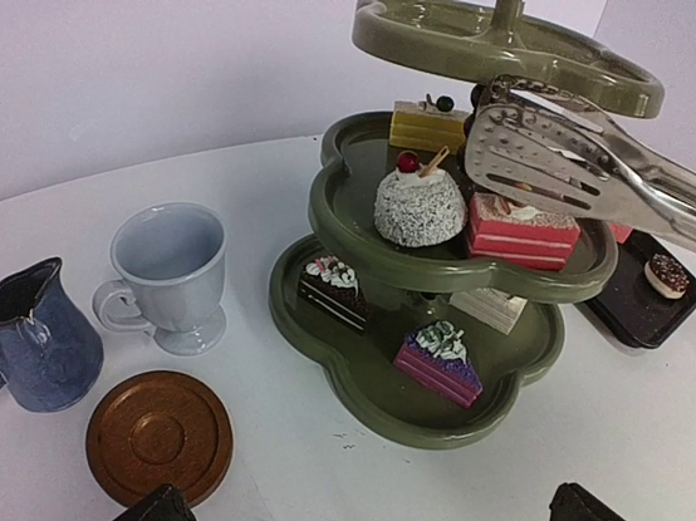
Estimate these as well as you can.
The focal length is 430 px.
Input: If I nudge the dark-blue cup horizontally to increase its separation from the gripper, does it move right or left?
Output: left
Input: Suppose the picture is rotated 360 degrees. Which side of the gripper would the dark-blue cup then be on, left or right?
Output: left
